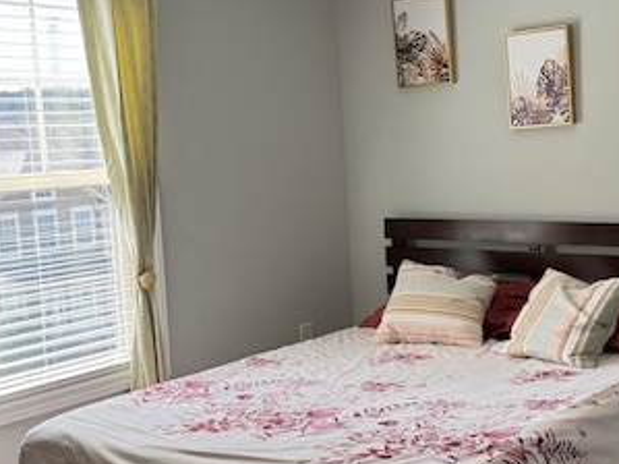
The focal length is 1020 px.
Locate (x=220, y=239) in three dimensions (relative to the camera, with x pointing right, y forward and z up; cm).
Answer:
(-36, 432, -3)

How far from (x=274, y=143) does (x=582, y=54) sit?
139cm

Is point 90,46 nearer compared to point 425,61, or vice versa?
point 90,46

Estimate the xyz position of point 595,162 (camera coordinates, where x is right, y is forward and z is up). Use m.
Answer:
(1.16, 4.04, 0.28)

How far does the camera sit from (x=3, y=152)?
11.9ft

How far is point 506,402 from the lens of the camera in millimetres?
3089

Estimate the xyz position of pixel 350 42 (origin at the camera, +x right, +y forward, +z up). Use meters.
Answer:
(0.20, 4.81, 0.89)

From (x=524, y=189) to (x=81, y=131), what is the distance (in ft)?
5.88

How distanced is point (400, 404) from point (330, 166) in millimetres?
1864

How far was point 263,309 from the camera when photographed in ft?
14.8

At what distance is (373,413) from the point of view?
122 inches

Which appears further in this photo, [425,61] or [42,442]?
[425,61]

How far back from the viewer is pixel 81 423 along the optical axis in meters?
3.16

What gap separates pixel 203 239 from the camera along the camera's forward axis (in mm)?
4245

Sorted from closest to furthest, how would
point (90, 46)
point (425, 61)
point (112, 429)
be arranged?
point (112, 429) < point (90, 46) < point (425, 61)

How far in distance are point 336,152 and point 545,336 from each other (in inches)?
64.5

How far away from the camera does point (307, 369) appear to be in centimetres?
374

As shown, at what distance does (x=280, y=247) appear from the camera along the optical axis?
180 inches

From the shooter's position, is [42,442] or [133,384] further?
[133,384]

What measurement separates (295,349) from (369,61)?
1470 mm

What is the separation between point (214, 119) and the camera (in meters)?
4.28

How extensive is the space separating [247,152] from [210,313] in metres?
0.71

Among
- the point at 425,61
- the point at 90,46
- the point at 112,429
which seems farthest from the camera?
the point at 425,61
